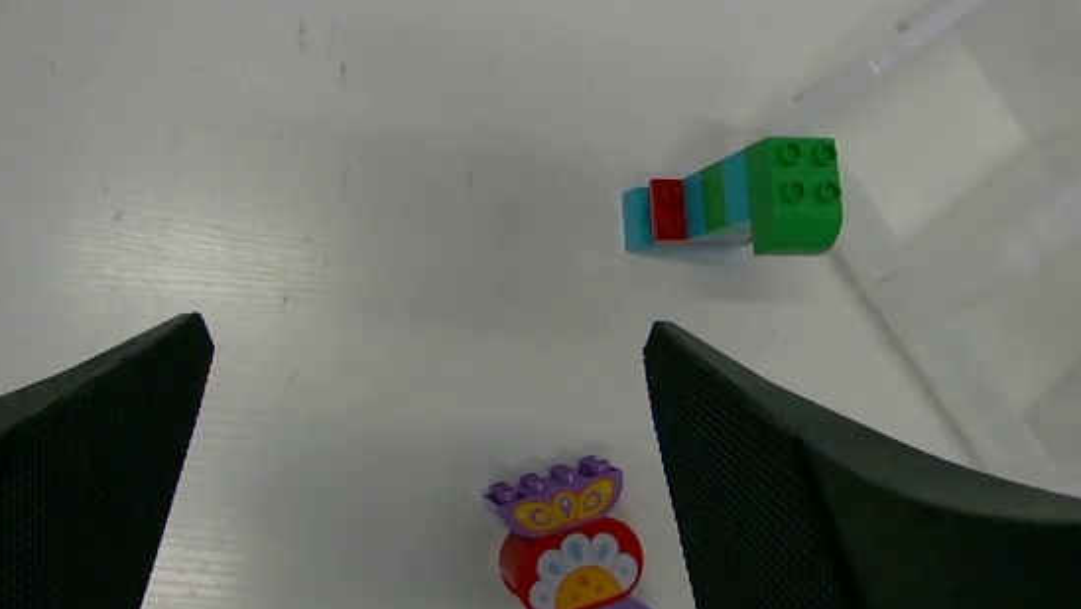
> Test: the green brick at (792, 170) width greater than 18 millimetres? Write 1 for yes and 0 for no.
1
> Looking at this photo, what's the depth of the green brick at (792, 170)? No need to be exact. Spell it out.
three hundred fourteen millimetres
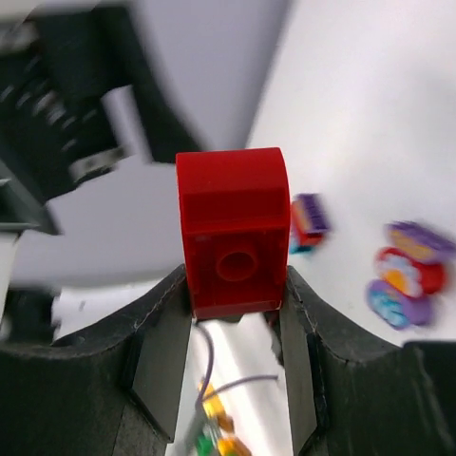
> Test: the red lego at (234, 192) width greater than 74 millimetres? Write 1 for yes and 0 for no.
0
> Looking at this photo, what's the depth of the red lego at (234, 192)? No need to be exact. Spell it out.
one hundred five millimetres
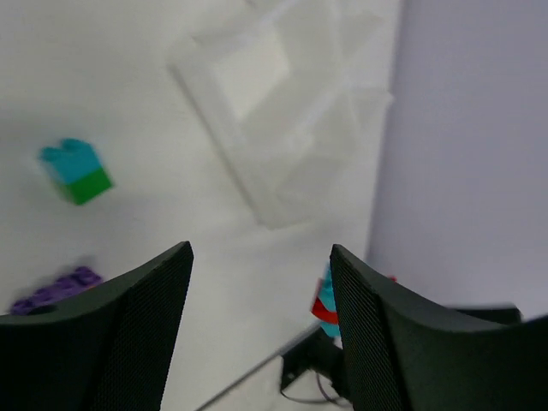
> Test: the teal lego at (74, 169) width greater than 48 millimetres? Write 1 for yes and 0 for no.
0
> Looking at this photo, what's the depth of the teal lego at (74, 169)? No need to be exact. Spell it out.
two hundred forty-five millimetres
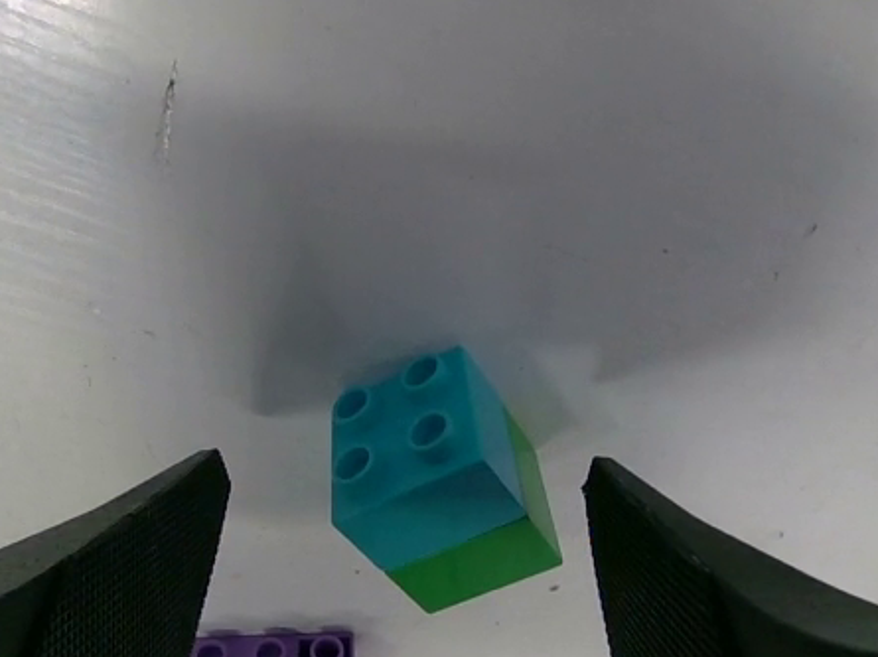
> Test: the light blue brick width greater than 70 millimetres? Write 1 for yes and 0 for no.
0
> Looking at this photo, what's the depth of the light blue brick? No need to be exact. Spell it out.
one hundred thirty-four millimetres
